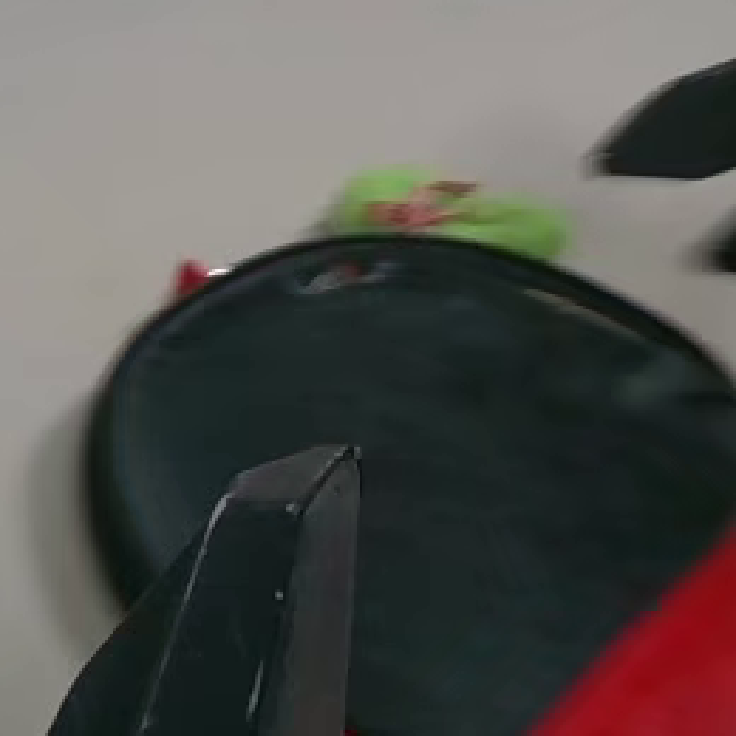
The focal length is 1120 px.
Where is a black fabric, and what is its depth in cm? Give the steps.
Position in the image: (561, 454)
Edge pixels: (145, 326), (650, 606)
Apparent span = sqrt((650 - 145)^2 + (606 - 326)^2) = 577 px
True span: about 15.0 cm
Depth = focal length * true span / apparent span = 1120 * 15.0 / 577 = 29.1 cm
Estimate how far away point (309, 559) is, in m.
0.077
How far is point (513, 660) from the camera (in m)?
0.239
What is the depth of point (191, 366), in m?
0.290
